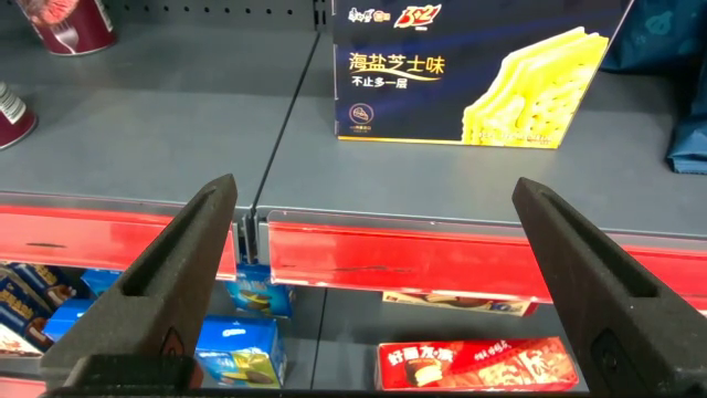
| measured depth of the spot at pixel <555, 44> | 21.5 cm. |
| nearer to lens (the spot at pixel <40, 167> / the red box at <475, 366>) | The spot at pixel <40, 167>. |
| the spot at pixel <141, 46> distance to camera | 39.3 cm. |
| distance from camera to the spot at pixel <23, 115> | 27.1 cm. |
| nearer to lens (the spot at pixel <303, 303> / the spot at pixel <245, 334>) | The spot at pixel <245, 334>. |
| the spot at pixel <245, 334> ↔ the red box at <475, 366> distance | 29.5 cm. |
